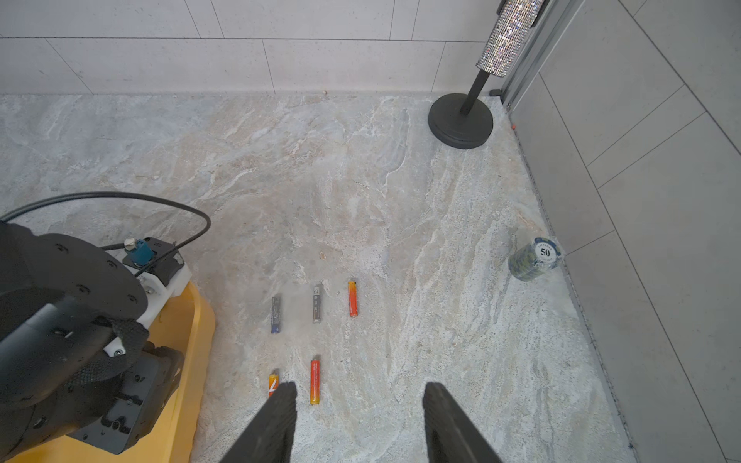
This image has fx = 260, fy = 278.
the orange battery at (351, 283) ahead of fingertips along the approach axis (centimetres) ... 22.4
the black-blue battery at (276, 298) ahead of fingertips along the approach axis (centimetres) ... 20.9
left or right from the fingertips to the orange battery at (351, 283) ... left
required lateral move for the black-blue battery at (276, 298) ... left
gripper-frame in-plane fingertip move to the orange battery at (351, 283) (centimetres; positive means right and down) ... (-1.3, 11.0)
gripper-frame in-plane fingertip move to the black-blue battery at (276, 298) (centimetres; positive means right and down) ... (-11.0, 12.0)
